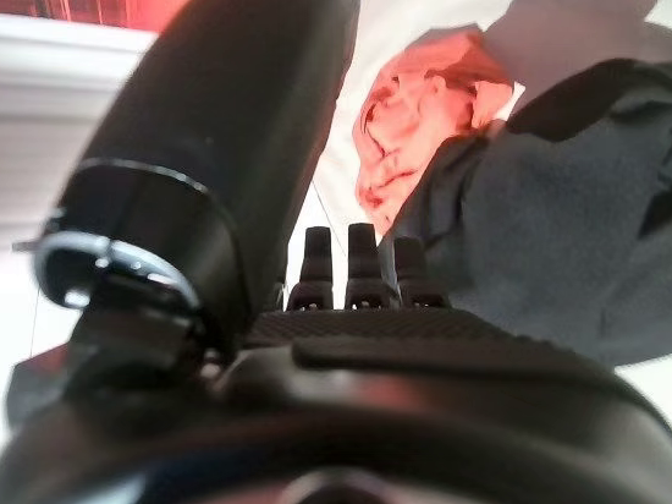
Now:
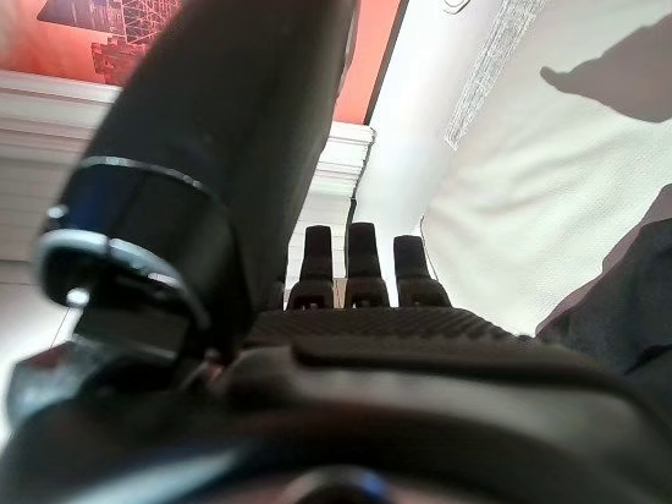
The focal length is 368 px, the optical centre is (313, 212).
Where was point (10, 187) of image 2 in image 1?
out of view
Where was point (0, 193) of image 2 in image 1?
out of view
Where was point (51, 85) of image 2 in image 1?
out of view
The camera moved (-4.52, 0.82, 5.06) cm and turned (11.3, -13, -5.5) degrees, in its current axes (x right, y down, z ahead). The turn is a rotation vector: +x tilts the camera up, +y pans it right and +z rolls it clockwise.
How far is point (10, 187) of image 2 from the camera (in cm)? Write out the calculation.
In image 1: out of view, so can't triangulate
Depth ~ 153.4 cm
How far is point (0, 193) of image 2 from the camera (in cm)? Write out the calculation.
In image 1: out of view, so can't triangulate
Depth ~ 152.1 cm
